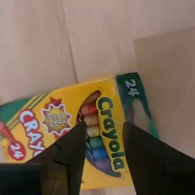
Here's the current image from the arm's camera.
Relative to the hand, does the yellow-and-green cardboard crayon box at x=45, y=137 fall on the left or right? left
Determine the axial distance between the fingertips and the yellow-and-green cardboard crayon box at x=45, y=137. about 0.7 cm
